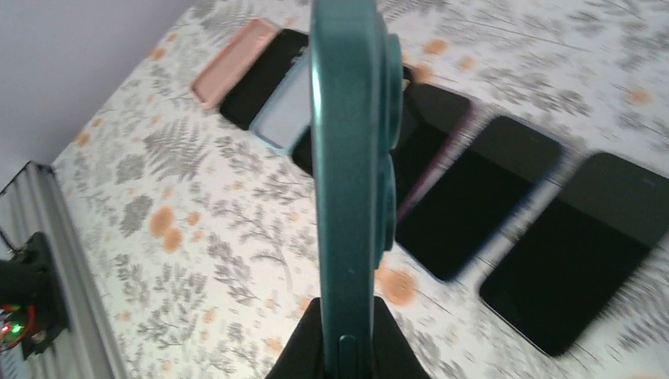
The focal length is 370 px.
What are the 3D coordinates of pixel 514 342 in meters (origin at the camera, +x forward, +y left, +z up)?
(0.252, -0.128, -0.108)

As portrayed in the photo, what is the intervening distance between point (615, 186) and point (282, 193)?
300 millimetres

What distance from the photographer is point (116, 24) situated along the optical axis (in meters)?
0.676

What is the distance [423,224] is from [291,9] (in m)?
0.396

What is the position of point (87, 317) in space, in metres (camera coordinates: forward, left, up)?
(0.464, 0.311, -0.161)

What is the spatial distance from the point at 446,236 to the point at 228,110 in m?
0.339

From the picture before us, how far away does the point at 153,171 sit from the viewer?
528 millimetres

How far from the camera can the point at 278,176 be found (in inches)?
16.37

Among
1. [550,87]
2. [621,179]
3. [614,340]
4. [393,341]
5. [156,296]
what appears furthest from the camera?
[156,296]

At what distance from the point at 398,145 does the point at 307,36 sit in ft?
0.741

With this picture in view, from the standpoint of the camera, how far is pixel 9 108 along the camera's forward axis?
651mm

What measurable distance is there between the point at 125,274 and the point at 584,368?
0.489 m

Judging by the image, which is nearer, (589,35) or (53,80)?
(589,35)

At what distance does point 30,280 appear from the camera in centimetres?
49.9

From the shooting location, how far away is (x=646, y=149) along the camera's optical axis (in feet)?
0.859

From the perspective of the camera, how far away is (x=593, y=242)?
0.248 m

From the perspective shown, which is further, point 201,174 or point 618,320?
point 201,174

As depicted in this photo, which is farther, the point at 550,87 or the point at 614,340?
the point at 550,87

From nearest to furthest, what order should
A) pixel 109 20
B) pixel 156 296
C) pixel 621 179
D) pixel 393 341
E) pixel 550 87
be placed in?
pixel 393 341 < pixel 621 179 < pixel 550 87 < pixel 156 296 < pixel 109 20

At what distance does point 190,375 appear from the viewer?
36.2 cm

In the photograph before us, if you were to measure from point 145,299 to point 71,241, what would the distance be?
21.0cm

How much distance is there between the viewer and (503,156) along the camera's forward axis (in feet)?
0.981

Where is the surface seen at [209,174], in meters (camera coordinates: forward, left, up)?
(0.470, 0.159, 0.019)
